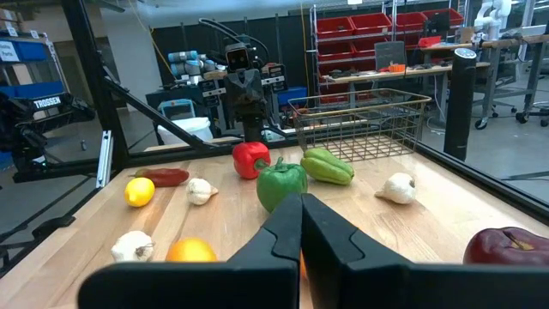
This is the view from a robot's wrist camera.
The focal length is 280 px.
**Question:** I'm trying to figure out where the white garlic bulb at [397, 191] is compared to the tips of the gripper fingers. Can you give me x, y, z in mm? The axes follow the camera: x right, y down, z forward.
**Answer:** (173, 36, 314)

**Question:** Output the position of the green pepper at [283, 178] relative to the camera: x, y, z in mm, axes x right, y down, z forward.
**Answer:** (10, 34, 406)

